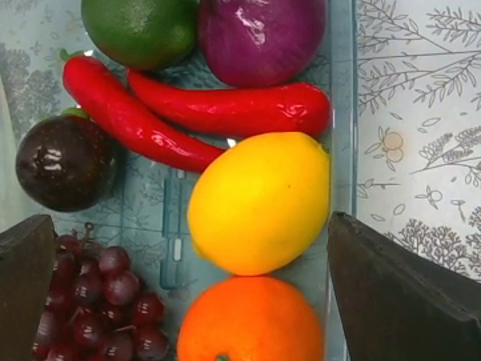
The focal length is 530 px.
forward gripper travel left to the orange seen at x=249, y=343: 1.0 cm
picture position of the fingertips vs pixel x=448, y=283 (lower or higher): higher
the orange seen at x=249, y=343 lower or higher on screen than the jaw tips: lower
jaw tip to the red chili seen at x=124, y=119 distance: 18.3 cm
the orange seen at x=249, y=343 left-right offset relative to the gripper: 2.7 cm to the right
